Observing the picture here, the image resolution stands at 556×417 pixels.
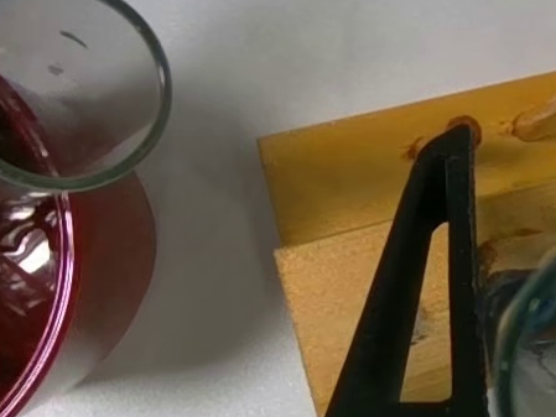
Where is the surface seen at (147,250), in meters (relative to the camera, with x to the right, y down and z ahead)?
(-0.032, 0.011, 0.222)

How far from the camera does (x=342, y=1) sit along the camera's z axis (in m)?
0.229

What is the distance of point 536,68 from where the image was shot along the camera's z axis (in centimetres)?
22.4

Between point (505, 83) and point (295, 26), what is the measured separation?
62 millimetres

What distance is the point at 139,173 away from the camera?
23.1 centimetres

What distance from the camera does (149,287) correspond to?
23.1 cm

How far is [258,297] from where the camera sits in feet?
0.751

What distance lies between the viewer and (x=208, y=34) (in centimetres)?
23.1

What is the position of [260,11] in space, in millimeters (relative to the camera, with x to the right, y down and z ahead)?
(-4, -55, 230)

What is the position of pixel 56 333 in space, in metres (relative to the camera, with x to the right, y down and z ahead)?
(-0.034, 0.020, 0.140)

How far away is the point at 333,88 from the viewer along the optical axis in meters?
0.229

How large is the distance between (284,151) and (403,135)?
0.031 metres

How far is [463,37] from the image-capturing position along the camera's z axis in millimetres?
226

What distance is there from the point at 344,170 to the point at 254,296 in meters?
0.045

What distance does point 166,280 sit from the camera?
0.757ft

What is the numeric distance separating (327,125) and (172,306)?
65mm
